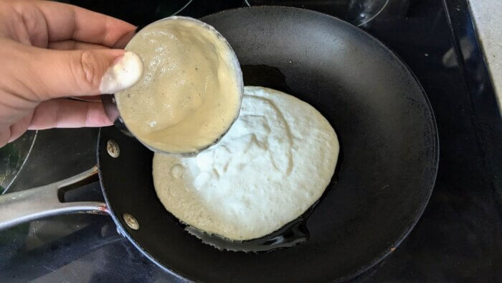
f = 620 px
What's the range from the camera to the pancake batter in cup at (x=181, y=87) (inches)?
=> 14.5 in
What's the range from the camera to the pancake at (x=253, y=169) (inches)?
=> 17.0 in
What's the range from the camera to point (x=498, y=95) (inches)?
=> 18.7 in
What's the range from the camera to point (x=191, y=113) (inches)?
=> 14.8 in
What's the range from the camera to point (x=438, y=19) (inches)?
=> 20.6 in
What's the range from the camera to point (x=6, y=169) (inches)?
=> 19.2 in
